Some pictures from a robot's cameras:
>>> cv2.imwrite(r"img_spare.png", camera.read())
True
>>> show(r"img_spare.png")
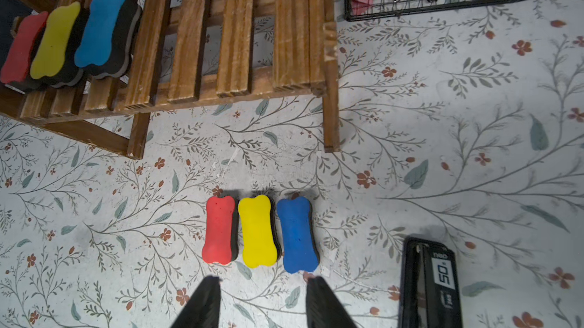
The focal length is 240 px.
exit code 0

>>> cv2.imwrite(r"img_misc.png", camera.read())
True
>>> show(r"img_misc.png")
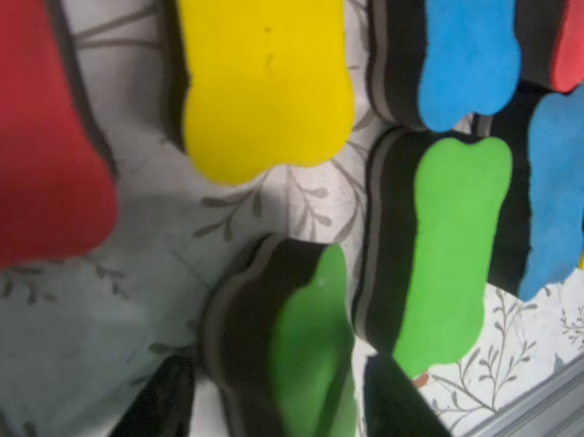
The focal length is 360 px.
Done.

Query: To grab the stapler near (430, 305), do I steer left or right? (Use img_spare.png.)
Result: right
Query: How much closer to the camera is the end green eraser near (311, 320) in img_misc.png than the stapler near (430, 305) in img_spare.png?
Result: 10.0cm
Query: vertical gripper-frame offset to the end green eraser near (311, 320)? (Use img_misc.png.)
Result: 2.1cm up
